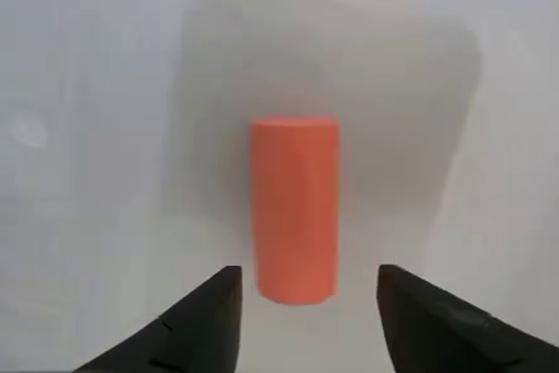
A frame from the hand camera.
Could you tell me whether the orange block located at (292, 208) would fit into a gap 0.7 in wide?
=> no
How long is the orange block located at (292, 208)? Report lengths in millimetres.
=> 58 mm
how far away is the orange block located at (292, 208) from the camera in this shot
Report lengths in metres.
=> 0.126 m
